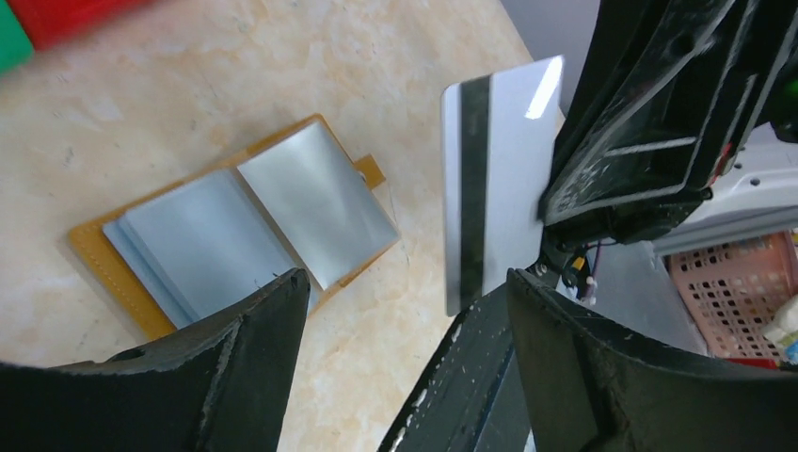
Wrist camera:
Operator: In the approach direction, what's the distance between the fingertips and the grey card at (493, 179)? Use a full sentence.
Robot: For the fingertips to be even with the grey card at (493, 179), the arm must advance 19mm.
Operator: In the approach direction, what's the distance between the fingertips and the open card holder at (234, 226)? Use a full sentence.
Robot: For the fingertips to be even with the open card holder at (234, 226), the arm must advance 59mm.
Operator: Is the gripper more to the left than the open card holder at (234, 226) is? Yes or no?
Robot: No.
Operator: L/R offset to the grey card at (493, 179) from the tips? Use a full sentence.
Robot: To line the gripper up with the grey card at (493, 179), it needs to move 30mm right.
